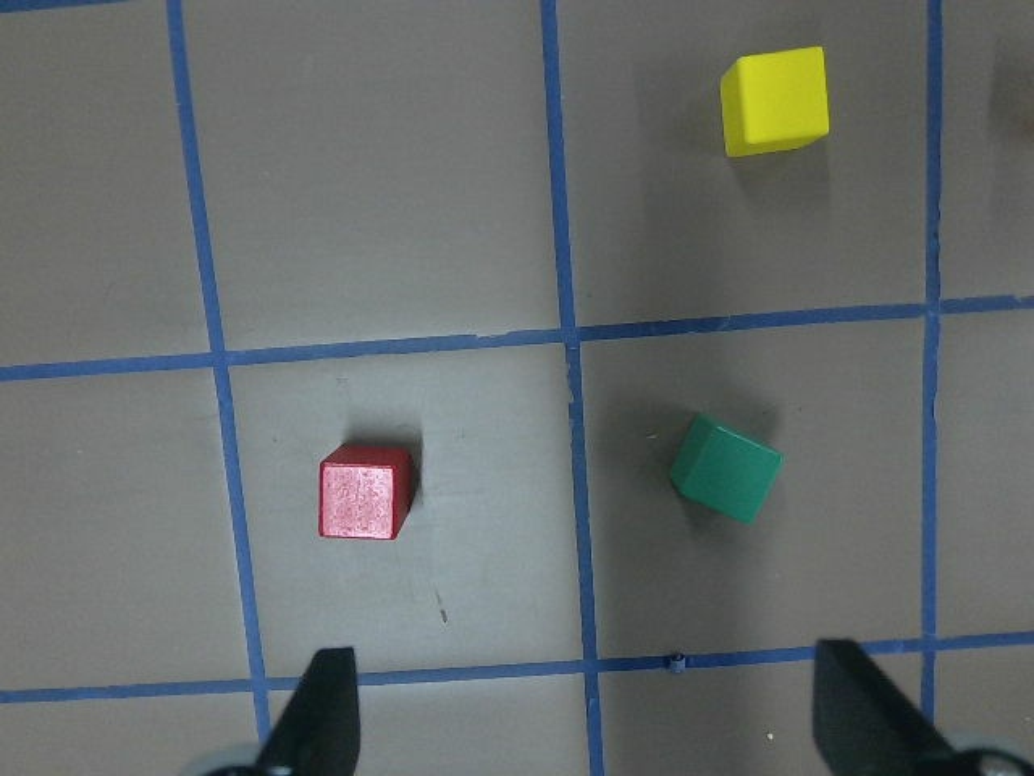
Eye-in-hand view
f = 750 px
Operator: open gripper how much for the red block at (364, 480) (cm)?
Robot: 6.0 cm
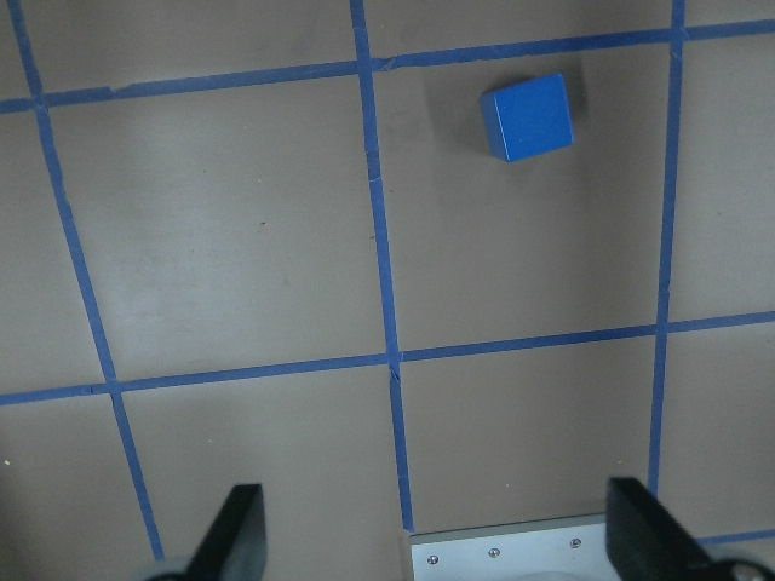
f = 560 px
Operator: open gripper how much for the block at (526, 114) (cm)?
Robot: 6.0 cm
